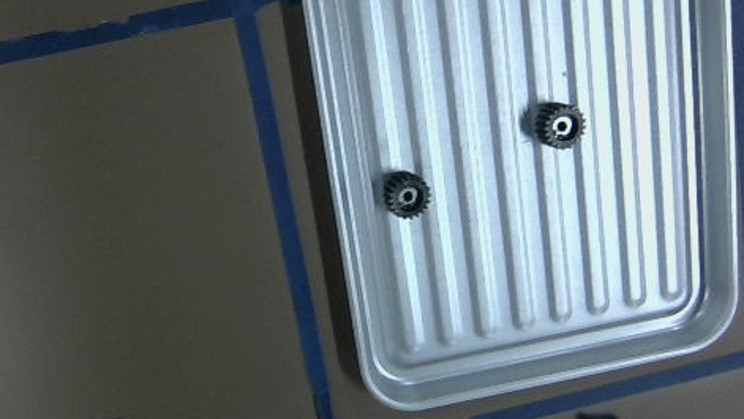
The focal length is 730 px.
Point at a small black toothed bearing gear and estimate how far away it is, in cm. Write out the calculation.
Pixel: (561, 122)
Edge pixels: (534, 125), (585, 125)
Apparent span = 585 − 534 = 51 px
Actual span ≈ 2.4 cm
Distance = focal length × actual span / apparent span = 730 × 2.4 / 51 = 34.4 cm
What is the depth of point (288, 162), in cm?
35.6
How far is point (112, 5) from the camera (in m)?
0.333
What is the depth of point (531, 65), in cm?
35.6
